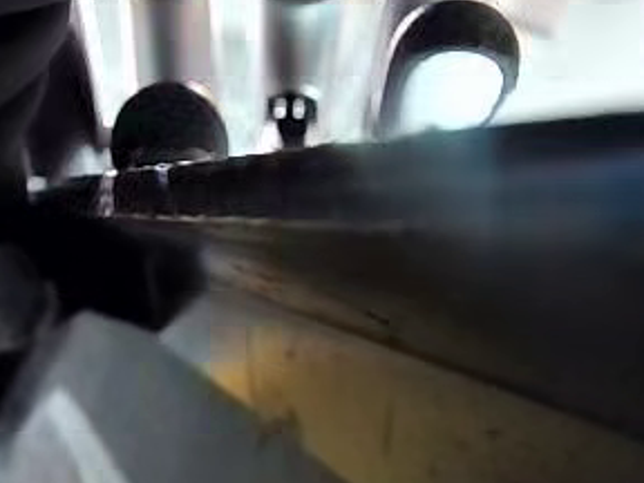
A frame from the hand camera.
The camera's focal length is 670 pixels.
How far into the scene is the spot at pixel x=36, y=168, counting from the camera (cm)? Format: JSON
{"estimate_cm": 9.4}
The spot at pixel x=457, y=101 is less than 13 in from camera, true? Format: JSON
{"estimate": true}
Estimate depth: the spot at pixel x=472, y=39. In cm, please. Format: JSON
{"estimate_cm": 12.5}
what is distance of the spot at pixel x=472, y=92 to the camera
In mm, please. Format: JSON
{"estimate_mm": 130}
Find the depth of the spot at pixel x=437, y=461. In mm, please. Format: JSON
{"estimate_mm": 43}
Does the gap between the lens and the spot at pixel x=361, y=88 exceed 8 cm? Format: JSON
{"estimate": true}
